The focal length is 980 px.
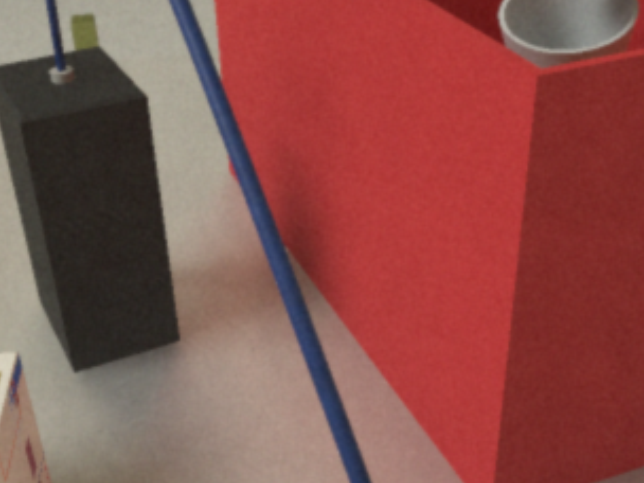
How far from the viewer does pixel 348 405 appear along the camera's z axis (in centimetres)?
53.5

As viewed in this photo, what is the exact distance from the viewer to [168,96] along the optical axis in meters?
0.915

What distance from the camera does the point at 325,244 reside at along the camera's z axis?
23.67 inches

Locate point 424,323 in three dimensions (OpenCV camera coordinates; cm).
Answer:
(5.1, 4.0, 48.5)

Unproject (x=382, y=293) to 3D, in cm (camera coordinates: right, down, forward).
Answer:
(3.2, 2.8, 53.0)

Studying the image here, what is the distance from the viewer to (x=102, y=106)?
49.9cm

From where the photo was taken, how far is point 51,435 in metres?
0.519

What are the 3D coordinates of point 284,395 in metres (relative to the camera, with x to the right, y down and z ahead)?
(-0.021, 0.086, 0.544)

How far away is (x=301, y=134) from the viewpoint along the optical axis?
0.597m

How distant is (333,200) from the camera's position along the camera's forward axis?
1.869 ft

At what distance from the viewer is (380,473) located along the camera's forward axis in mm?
489

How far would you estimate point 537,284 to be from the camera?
0.398 meters
